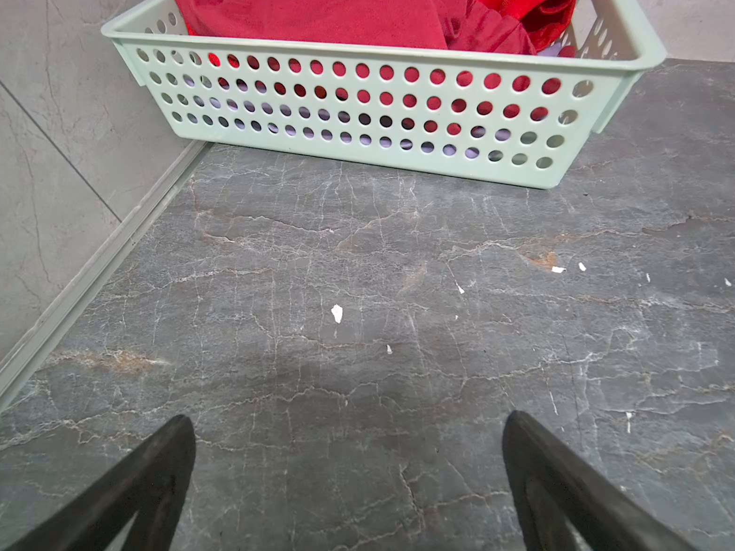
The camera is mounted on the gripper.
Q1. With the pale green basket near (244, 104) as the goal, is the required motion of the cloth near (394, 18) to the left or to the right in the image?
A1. left

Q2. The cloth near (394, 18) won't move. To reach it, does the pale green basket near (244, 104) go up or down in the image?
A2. up

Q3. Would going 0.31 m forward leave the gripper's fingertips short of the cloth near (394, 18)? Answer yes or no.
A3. No.

